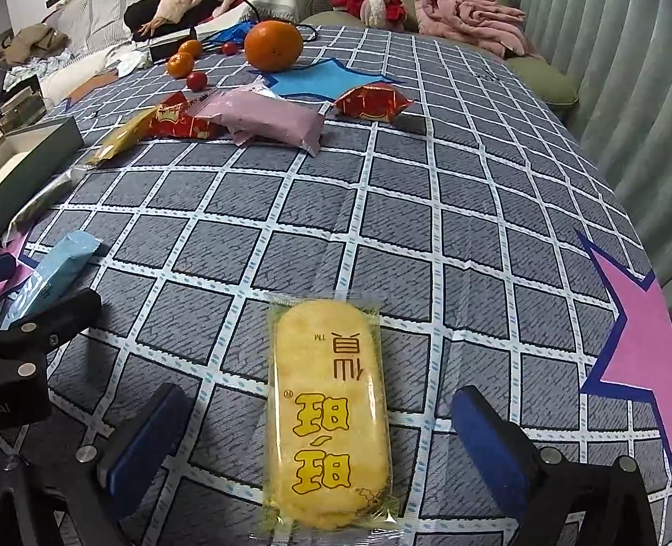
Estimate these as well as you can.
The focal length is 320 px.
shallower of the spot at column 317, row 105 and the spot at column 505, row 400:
spot at column 505, row 400
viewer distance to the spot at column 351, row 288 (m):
0.136
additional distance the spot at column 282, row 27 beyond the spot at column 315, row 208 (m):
0.089
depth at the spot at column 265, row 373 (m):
0.112
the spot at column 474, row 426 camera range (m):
0.086
